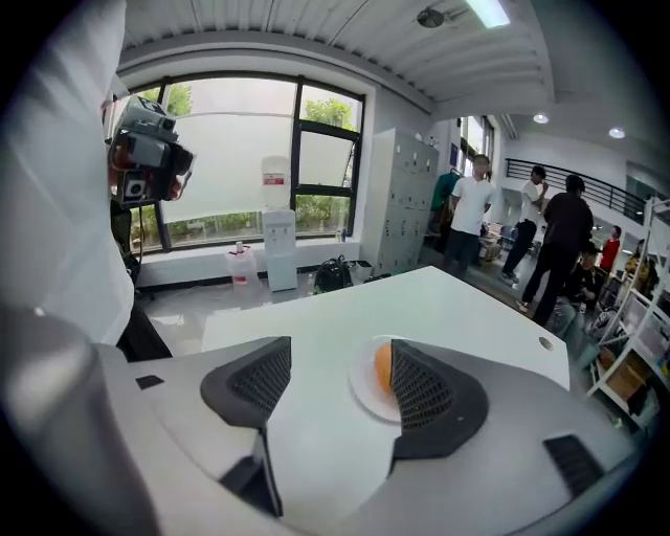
- What is the distance between the camera and the plate at [364, 396]? Give it in mm.
- From the viewpoint of this photo, the plate at [364, 396] is 211 mm away.
- How far away from the viewer does point [218, 341] sit? Give it in mm.
- The camera is separated from point [218, 341] by 265 mm.
- How far off is point [408, 277] from whoever took this picture? Give it in mm.
- Point [408, 277] is at a depth of 583 mm.
- The food at [383, 366] vs point [410, 286]: is the first one nearer the camera?
- Yes.
- Please compute the straight-line distance between the plate at [364, 396] and the food at [383, 366]. Give it in mm.
- Between the plate at [364, 396] and the food at [383, 366], the distance is 60 mm.
- I'm trying to tell which is farther from the camera, point [453, 165] or point [253, 155].
- Between point [253, 155] and point [453, 165], the one that lies farther from the camera is point [453, 165].
- What's the straight distance from point [453, 165] over to point [218, 341]? Give it in mm.
- A string stretched from point [453, 165] to point [218, 341] would measure 4354 mm.
- Work out how far point [209, 244] is from point [408, 277]. Give it in mm.
- Going straight from point [209, 244] to point [408, 277] covers 2294 mm.
